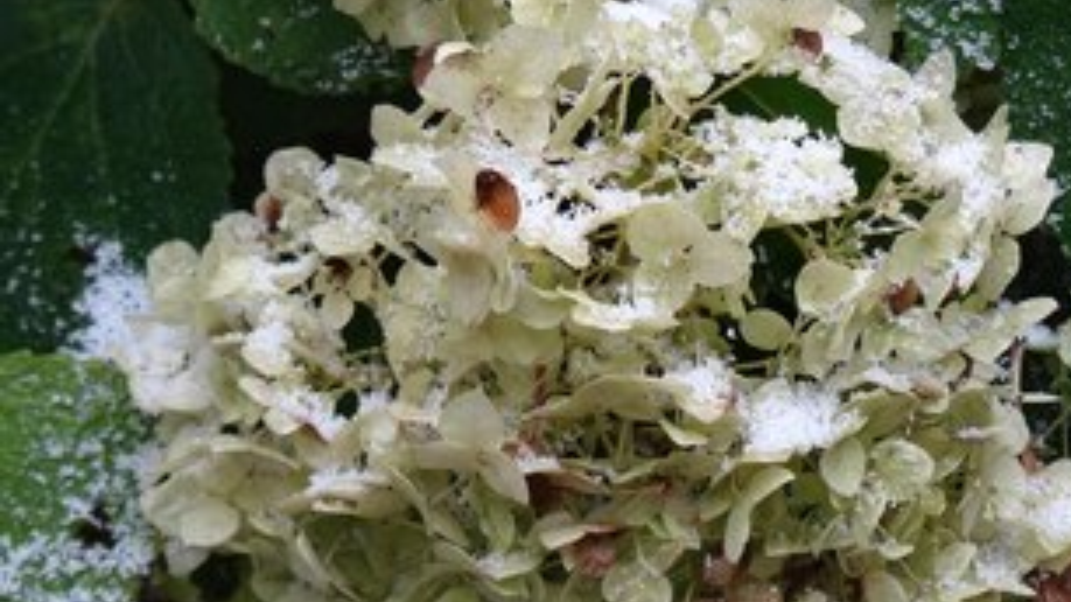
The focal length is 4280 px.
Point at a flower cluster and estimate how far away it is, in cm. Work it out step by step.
Position in the image: (624, 414)
Endpoints: (155, 470), (1002, 379)
Span in the image = sqrt((1002 - 155)^2 + (470 - 379)^2) = 852 px
True span: about 14.5 cm
Depth = focal length * true span / span in the image = 4280 * 14.5 / 852 = 72.8 cm
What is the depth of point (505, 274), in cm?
69.4
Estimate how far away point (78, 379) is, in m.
0.797
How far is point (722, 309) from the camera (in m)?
0.717
